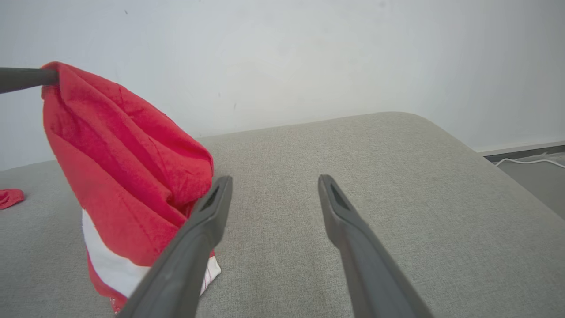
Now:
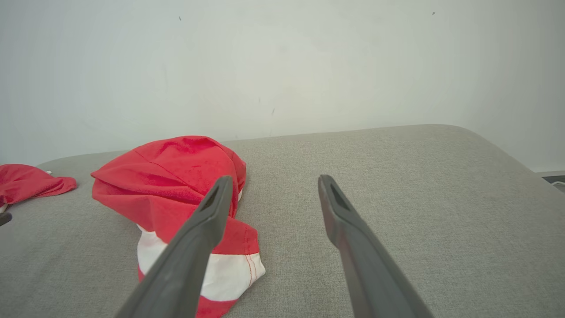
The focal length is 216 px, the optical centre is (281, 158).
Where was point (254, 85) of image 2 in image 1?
[212, 81]
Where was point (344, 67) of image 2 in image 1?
[301, 60]
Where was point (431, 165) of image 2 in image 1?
[381, 151]
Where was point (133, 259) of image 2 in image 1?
[84, 267]
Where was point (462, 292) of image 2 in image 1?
[402, 267]
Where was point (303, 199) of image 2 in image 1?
[258, 193]
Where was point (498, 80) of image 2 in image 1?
[446, 67]
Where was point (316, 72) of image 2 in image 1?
[274, 66]
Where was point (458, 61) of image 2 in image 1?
[408, 50]
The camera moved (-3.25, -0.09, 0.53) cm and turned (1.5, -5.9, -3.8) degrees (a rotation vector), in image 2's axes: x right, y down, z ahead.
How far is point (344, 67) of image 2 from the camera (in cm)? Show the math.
In image 1: (301, 60)
Lens distortion: small
Corrected for the turn = (301, 60) rotated by (-1.5, 5.9, 3.8) degrees = (330, 67)
Shift in x = 330 − 344 = -14 px
Pixels from centre = 330 − 281 = 49 px
Depth = (focal length × move right − pixels from centre × move ahead) / shift = (216 × (-3.25) − 49 × 0.53) / (-14) = (-702 − 25.97) / (-14) = -727.97 / (-14) = 52.0 cm
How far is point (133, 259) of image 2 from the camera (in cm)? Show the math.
In image 1: (84, 267)
Lens distortion: too large to triangulate
Depth ≈ 23.6 cm
